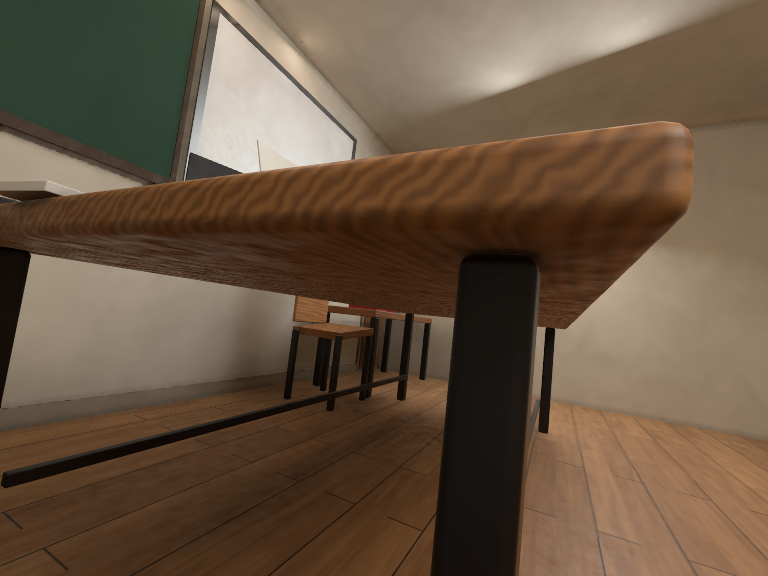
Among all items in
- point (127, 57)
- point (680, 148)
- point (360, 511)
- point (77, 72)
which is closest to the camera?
point (680, 148)

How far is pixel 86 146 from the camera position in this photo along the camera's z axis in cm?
156.8

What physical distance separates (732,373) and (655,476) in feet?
6.378

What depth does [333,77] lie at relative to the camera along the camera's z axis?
3.071 meters

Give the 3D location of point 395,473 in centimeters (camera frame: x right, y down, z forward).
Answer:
(4.7, 76.0, 142.3)

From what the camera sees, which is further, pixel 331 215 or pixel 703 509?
pixel 703 509

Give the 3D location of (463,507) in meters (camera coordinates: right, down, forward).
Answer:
(0.057, 0.158, 0.250)

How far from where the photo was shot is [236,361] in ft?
7.968

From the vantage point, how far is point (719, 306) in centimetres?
296.3

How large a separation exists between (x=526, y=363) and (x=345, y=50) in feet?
10.420

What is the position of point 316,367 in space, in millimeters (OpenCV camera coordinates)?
(-566, 666, 2911)

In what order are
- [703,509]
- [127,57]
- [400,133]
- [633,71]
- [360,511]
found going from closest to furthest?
[360,511] → [703,509] → [127,57] → [633,71] → [400,133]

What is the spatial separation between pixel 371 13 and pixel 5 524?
119.12 inches

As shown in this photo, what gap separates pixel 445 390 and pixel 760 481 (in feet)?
6.747

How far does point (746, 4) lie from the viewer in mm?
2036

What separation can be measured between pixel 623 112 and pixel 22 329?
4.366m

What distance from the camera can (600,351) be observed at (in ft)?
10.830

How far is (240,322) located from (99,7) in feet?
5.804

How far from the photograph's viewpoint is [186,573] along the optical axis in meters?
0.790

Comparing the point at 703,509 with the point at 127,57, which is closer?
the point at 703,509

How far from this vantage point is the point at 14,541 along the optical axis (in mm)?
828

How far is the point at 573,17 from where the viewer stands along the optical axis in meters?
2.241

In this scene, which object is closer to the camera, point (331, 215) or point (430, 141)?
point (331, 215)
